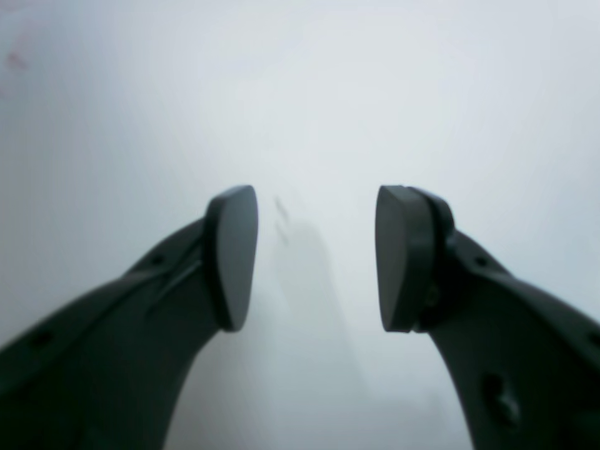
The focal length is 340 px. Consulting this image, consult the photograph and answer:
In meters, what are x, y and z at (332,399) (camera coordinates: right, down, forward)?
(0.015, 0.079, 0.152)

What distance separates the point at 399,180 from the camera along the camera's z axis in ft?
0.611

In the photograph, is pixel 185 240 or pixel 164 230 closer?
pixel 185 240

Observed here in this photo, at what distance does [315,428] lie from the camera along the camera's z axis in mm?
149

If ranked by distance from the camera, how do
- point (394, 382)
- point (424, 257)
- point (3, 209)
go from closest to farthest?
point (424, 257), point (394, 382), point (3, 209)

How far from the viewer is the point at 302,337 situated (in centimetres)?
16.6

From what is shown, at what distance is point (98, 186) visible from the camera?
0.736 feet

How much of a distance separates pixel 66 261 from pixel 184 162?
88 millimetres

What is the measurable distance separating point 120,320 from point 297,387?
114 mm

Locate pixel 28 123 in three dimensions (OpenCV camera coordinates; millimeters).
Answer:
(-201, -75, 265)

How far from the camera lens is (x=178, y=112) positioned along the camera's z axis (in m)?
0.241

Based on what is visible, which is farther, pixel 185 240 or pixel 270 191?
pixel 270 191

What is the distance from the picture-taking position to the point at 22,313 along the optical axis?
7.74 inches

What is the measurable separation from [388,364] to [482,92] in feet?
0.554

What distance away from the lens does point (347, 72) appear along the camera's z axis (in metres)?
0.226

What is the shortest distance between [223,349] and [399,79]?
19.2 cm

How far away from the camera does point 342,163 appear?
19.8 centimetres

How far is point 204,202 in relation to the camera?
20.5 cm

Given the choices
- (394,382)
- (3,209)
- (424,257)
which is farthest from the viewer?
(3,209)

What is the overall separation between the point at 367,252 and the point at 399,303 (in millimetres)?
89

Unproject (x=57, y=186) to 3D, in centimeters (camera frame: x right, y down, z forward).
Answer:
(-15.7, -2.5, 23.1)

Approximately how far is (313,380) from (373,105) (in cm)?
16.1

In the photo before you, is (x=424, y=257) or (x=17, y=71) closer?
(x=424, y=257)
